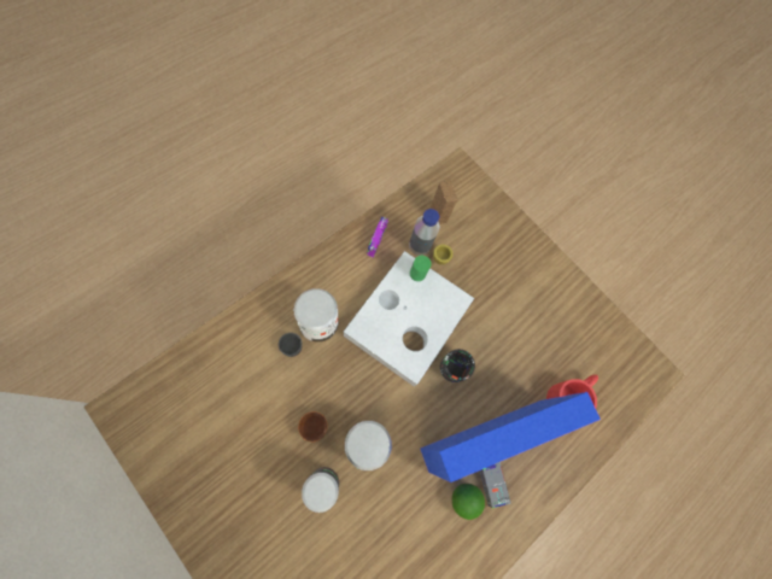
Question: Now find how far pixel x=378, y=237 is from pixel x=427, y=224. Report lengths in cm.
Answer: 12

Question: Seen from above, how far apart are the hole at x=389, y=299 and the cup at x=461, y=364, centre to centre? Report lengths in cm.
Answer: 18

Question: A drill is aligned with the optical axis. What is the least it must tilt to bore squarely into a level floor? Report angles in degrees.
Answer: 19

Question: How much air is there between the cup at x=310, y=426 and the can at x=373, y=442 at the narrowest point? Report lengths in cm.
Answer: 3

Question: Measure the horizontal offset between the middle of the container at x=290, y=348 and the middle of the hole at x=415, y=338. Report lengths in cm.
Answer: 23

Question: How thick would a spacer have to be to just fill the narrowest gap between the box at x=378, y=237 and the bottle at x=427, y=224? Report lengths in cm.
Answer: 6

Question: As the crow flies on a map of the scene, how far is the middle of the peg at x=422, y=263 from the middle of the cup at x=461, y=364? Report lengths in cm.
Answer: 19

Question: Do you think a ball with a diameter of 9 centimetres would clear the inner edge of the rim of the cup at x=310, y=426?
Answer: Nope

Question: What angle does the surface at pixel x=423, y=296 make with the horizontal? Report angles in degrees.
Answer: 0

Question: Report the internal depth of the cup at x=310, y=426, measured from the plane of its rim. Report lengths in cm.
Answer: 3

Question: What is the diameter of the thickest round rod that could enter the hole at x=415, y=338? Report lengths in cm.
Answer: 5

